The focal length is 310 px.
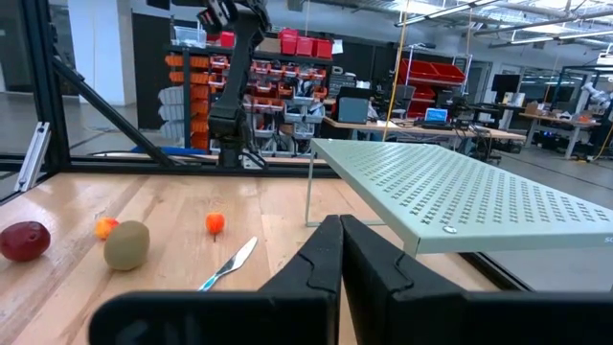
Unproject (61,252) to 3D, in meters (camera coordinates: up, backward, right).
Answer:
(-0.103, -0.397, -0.322)

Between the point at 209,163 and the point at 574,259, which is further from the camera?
the point at 574,259

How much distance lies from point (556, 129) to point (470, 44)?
223.2cm

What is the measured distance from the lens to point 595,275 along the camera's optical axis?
6.860 ft

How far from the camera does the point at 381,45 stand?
4959mm

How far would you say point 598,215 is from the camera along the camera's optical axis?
27.3 cm

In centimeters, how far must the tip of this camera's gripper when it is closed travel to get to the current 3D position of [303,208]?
50.3

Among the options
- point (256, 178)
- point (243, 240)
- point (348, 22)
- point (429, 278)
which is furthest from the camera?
point (348, 22)

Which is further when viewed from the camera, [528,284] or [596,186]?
[596,186]

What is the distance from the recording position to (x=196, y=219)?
1.701ft

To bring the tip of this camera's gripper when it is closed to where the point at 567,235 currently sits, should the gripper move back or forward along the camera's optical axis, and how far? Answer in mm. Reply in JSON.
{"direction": "forward", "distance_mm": 121}

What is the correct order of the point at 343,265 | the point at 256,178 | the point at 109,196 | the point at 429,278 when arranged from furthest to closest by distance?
the point at 256,178 → the point at 109,196 → the point at 343,265 → the point at 429,278

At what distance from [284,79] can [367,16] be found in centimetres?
336.6

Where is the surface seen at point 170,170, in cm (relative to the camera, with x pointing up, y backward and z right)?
(0.8, -71.3, -32.1)

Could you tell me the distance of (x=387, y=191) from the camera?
0.936ft

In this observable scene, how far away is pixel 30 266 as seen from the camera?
0.364m

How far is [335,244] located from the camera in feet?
0.257

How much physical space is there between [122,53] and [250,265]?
540.9 cm

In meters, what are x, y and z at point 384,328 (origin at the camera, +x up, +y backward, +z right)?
(-0.030, -0.060, 0.015)

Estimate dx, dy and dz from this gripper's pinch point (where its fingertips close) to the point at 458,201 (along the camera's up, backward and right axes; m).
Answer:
(-0.007, -0.168, 0.125)

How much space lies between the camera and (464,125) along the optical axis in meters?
2.811

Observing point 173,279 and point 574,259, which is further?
point 574,259

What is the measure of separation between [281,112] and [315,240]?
239.5cm

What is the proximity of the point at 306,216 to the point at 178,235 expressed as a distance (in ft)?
0.681

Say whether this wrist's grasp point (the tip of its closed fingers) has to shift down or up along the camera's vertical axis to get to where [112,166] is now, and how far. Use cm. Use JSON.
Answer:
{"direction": "up", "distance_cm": 3.5}

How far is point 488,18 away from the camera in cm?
498.0

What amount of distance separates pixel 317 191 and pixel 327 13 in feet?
16.276
